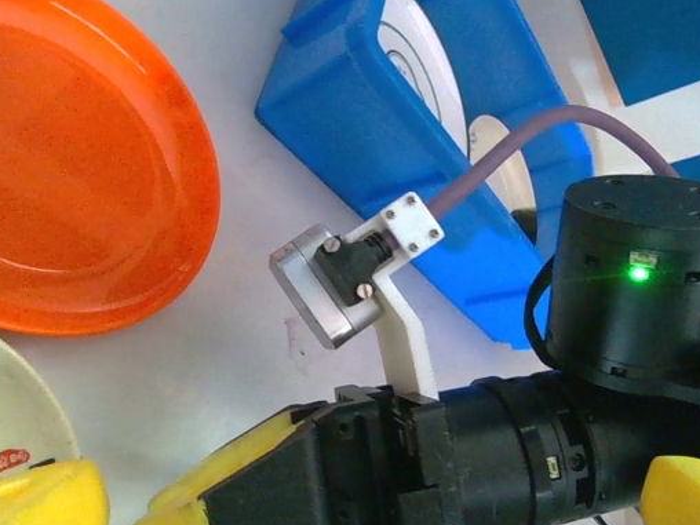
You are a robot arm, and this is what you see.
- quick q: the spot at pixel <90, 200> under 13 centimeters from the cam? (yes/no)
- no
